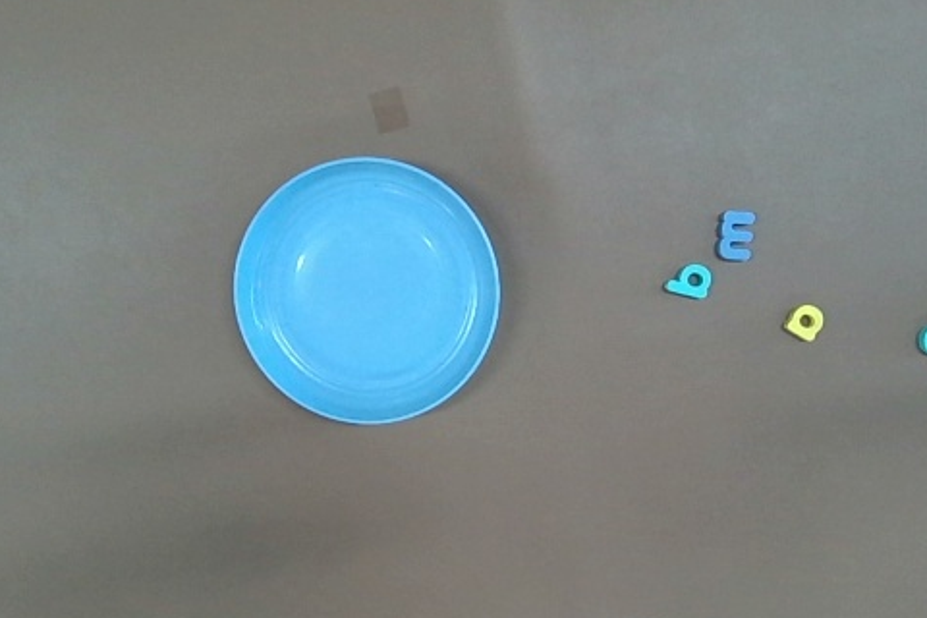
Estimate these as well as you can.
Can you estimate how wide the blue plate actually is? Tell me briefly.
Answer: Looks like 0.196 metres.
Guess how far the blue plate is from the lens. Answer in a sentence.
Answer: The camera is 0.571 metres from the blue plate.
